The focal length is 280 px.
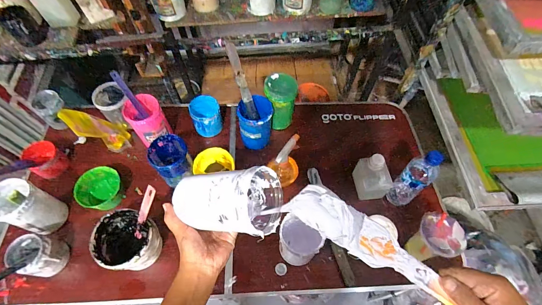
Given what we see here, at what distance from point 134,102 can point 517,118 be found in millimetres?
908

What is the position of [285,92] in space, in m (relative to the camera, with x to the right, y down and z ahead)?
(0.041, -0.173, 0.797)

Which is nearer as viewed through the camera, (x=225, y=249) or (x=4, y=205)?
(x=225, y=249)

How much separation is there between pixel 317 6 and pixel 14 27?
1.02 meters

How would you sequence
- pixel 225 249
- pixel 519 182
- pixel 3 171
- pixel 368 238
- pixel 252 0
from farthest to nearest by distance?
pixel 3 171
pixel 252 0
pixel 519 182
pixel 225 249
pixel 368 238

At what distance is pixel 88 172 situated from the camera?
762 millimetres

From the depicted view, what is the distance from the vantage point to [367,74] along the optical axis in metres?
1.66

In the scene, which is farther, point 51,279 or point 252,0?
point 252,0

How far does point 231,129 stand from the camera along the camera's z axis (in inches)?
35.68

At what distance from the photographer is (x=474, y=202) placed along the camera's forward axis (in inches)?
28.07

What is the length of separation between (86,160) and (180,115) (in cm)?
32.3

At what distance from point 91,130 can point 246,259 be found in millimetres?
529

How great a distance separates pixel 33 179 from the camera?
782mm

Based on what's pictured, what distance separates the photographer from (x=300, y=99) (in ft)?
4.67

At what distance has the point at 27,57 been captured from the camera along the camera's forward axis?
96.1 centimetres

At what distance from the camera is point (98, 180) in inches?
30.46

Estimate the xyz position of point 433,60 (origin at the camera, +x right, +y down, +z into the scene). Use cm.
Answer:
(48.3, -27.4, 82.7)

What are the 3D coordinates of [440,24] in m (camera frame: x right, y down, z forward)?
(0.470, -0.354, 0.771)

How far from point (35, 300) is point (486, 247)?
4.447 feet

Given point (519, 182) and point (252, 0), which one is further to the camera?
point (252, 0)

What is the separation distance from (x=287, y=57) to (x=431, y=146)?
94.6 centimetres

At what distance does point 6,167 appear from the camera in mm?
1373

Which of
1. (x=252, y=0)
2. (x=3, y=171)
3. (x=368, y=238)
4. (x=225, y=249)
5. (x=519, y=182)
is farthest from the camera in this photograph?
(x=3, y=171)
